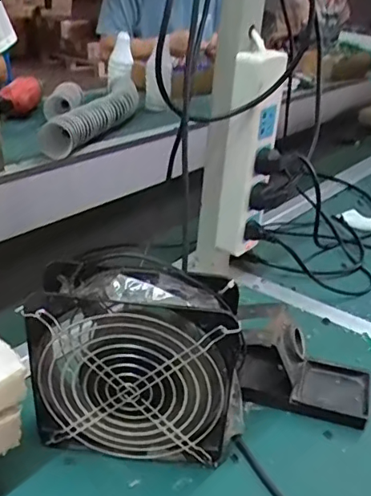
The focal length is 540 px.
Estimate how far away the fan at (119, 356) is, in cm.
41.5
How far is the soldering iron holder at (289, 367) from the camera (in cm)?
49.7
